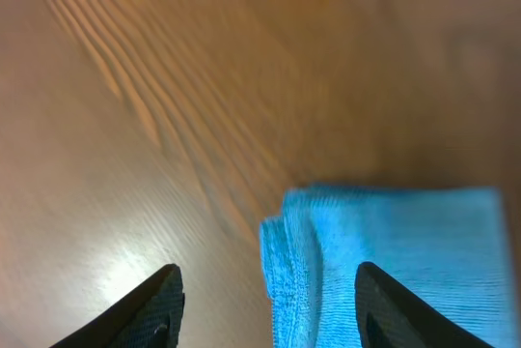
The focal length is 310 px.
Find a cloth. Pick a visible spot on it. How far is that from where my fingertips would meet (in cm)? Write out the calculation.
Where the fingertips would meet: at (263, 287), depth ≈ 9.5 cm
Cloth: at (428, 233), depth ≈ 19.8 cm
Ahead = object depth - fingertip depth = 19.8 - 9.5 = 10.3 cm
Right of the fingertips ≈ 10.5 cm
Down from the fingertips ≈ 0.4 cm
Distance = √(ahead² + right² + down²) = √(10.3² + 10.5² + 0.4²) = 14.7 cm
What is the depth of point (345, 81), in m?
0.264
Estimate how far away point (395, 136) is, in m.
0.251
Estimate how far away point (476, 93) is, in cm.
25.1
